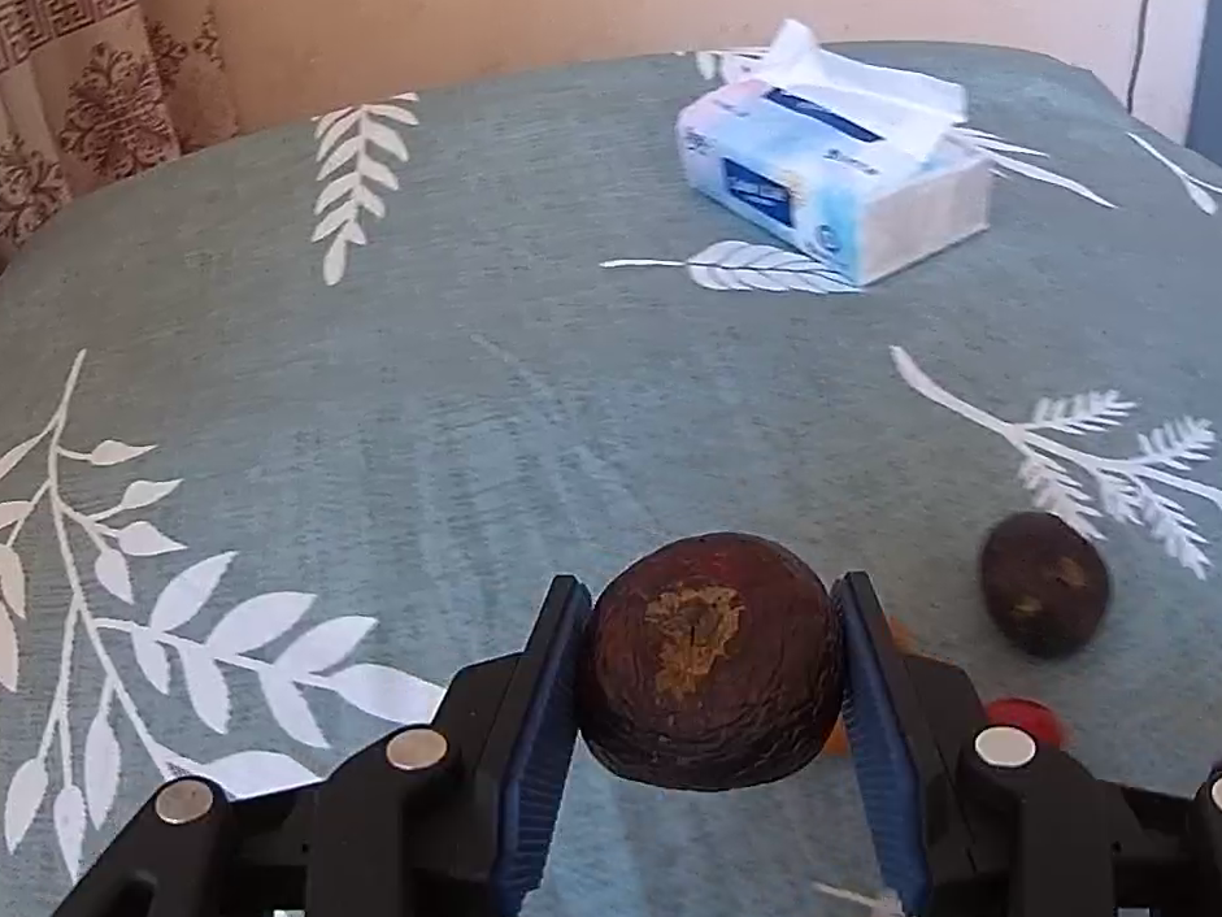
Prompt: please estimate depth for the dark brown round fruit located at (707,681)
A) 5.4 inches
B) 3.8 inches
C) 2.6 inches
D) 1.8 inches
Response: B

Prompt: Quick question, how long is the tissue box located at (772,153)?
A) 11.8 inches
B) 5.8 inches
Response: B

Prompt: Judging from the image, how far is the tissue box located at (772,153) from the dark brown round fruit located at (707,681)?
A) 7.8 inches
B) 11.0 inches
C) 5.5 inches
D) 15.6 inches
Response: B

